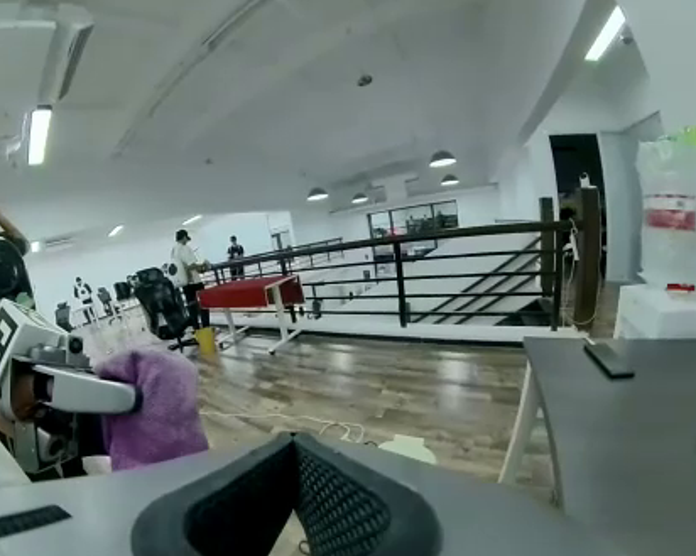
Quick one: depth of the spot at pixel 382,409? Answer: The depth is 153.6 centimeters.
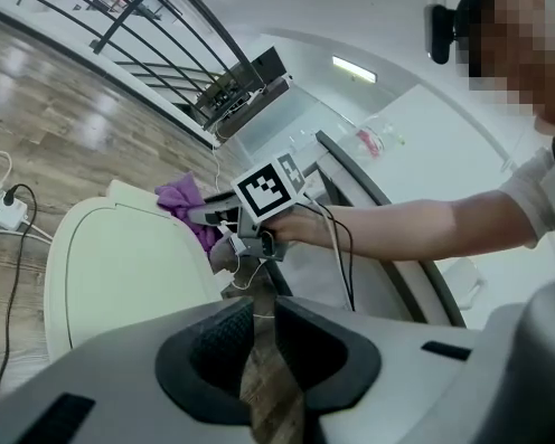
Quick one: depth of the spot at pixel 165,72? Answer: The depth is 183.7 centimeters.
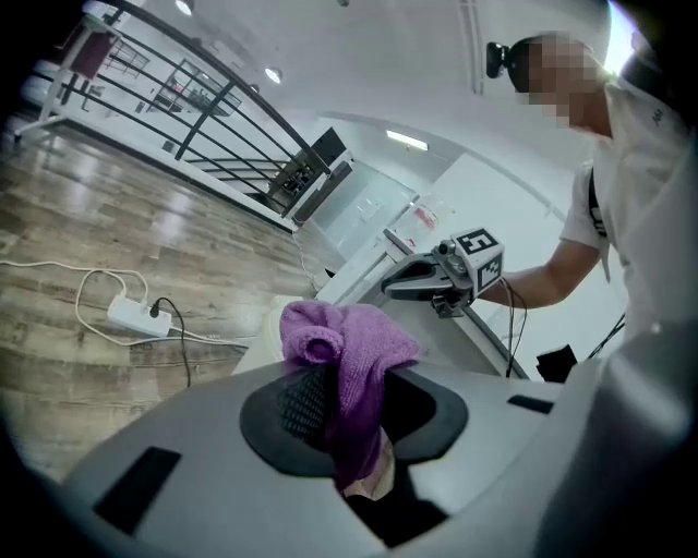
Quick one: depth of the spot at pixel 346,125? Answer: The depth is 366.7 centimeters.
